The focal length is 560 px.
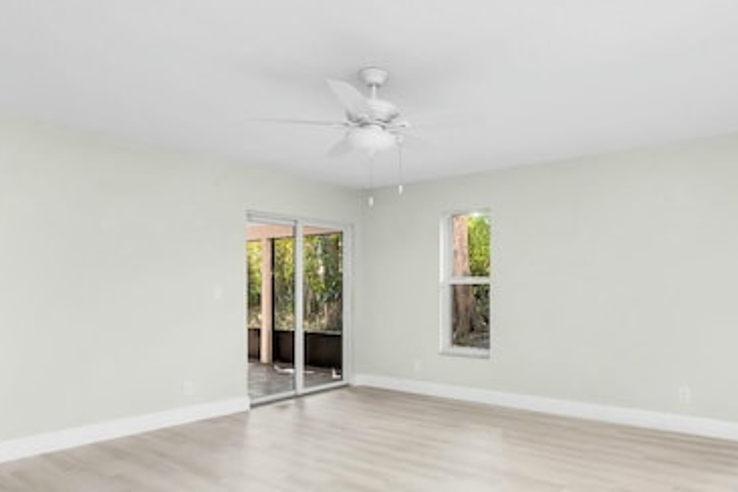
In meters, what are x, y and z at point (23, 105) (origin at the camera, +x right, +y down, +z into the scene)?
(-2.36, -0.95, 4.35)

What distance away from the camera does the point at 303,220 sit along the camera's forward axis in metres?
6.61

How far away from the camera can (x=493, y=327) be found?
587 centimetres

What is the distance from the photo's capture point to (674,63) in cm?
310

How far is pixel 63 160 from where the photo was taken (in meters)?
4.81

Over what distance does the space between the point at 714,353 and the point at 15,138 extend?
572 cm

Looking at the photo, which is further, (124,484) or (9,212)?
(9,212)

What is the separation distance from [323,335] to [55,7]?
5.48 m

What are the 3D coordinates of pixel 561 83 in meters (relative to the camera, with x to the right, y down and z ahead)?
(1.23, -1.01, 3.48)

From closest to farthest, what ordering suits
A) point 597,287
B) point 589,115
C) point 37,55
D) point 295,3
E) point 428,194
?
point 295,3 → point 37,55 → point 589,115 → point 597,287 → point 428,194

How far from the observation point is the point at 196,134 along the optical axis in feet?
16.1

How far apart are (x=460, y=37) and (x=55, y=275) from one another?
3626 millimetres

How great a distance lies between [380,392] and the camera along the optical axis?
6.62m

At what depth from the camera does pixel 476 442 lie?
4.36 meters

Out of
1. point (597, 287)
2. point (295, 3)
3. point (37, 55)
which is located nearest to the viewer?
point (295, 3)

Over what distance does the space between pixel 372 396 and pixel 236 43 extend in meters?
4.34

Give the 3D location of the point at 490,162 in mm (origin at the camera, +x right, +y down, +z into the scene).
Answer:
(1264, -827, 5633)

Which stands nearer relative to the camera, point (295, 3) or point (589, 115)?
point (295, 3)

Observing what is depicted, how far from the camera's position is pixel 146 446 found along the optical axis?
4575 mm

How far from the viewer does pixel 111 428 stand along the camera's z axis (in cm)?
487

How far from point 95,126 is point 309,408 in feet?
10.4

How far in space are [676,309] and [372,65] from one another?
333cm

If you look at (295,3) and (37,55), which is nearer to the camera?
(295,3)
